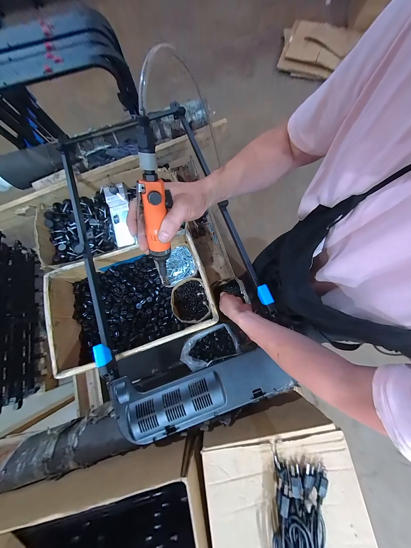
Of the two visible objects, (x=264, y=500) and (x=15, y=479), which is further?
(x=15, y=479)

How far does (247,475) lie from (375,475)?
4.741ft

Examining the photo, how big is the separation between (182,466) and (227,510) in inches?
5.67

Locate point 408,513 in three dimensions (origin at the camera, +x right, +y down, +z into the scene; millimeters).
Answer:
(1271, 1496, 1112)

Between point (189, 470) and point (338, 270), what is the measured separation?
0.56 metres

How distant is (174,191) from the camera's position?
29.8 centimetres

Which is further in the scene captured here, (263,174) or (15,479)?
(15,479)

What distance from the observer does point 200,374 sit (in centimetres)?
47.2

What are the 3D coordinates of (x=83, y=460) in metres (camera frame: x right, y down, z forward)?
(-0.328, 0.500, 0.478)

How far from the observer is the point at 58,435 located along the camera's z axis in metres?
0.50

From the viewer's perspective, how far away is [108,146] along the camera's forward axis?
0.74m

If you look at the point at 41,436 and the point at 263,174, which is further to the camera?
the point at 41,436

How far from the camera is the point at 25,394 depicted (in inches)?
44.73

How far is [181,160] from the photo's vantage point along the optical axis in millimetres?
973

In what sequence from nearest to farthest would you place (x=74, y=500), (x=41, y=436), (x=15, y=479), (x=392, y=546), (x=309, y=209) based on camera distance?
(x=309, y=209) → (x=74, y=500) → (x=15, y=479) → (x=41, y=436) → (x=392, y=546)

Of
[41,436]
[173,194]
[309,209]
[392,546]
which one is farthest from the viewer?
[392,546]

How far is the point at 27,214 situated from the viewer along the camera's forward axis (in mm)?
737

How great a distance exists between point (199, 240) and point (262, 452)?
753 millimetres

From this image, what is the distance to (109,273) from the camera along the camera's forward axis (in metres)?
0.73

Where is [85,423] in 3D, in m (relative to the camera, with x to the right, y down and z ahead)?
(-0.341, 0.424, 0.505)

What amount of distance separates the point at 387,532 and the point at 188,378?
5.893ft

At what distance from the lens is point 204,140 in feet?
2.67

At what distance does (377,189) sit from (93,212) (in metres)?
0.94
